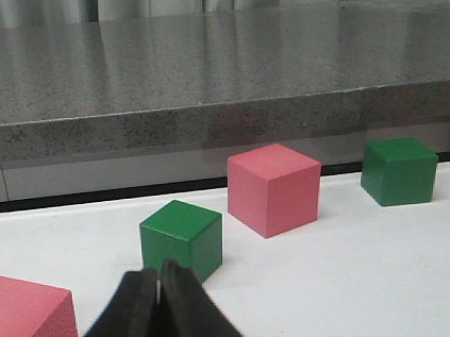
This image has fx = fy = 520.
1. With the pink box at (273, 180) as the reference, is the green cube at (398, 166) to its left or right in the image?
A. left B. right
B.
2. I'm curious, is the pink box at (273, 180) wider than 10cm?
A. Yes B. No
B.
